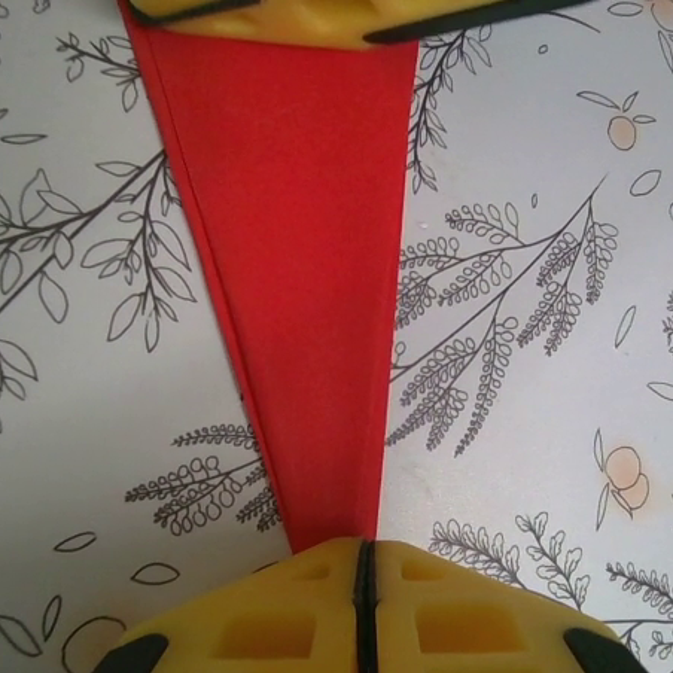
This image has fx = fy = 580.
| remaining gripper advance to the red paper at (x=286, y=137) (cm) | 3.4 |
| the red paper vertical misalignment, end effector frame (cm; use signs: + is up) | 6.3 |
| the red paper side relative to gripper (left/right) | left |
